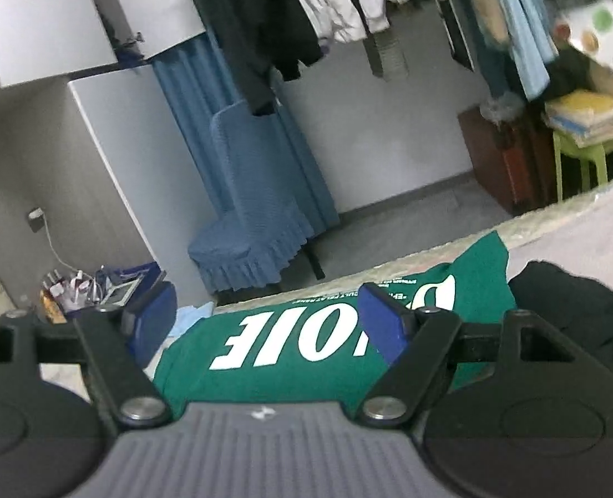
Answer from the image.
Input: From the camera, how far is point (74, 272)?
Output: 157 cm
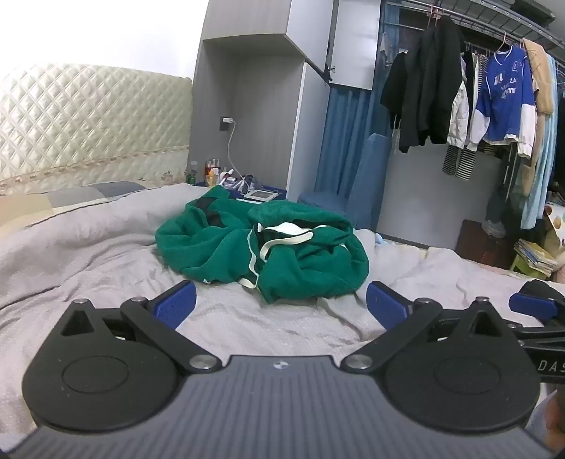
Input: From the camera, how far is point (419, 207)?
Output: 218 cm
